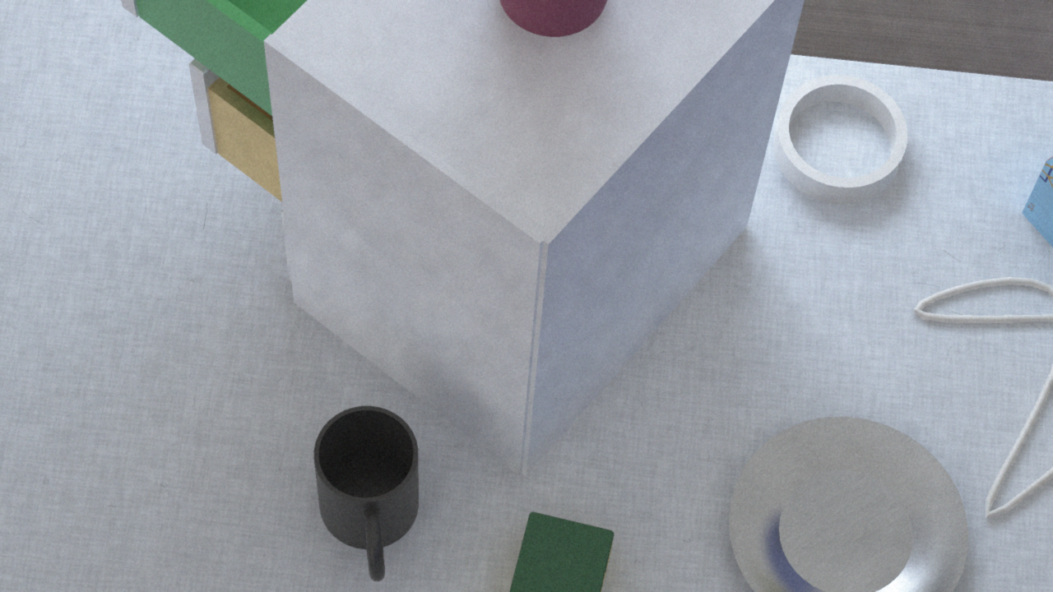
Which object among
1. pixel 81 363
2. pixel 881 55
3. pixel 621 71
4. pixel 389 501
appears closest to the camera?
pixel 621 71

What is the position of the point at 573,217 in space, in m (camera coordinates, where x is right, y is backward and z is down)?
(0.026, -1.288, -0.042)

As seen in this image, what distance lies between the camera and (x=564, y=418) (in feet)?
5.134

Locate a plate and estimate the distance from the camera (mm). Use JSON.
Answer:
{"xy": [846, 512], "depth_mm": 1567}

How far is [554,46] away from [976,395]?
45.0 cm

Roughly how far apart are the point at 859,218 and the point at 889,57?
685 millimetres

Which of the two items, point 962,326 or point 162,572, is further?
point 962,326

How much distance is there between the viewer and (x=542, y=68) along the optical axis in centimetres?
132.9

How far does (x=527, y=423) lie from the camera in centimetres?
150.0

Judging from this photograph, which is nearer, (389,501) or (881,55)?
(389,501)

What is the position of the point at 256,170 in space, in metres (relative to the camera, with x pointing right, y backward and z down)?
(-0.172, -1.520, -0.080)

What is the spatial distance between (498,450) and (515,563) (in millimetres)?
75

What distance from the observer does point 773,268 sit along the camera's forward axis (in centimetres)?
165.0

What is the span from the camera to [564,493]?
1.570 m

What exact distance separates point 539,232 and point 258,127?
257 mm

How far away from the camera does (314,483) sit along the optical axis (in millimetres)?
1567

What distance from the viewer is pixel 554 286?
1.342 meters

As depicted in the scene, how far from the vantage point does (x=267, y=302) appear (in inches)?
63.95
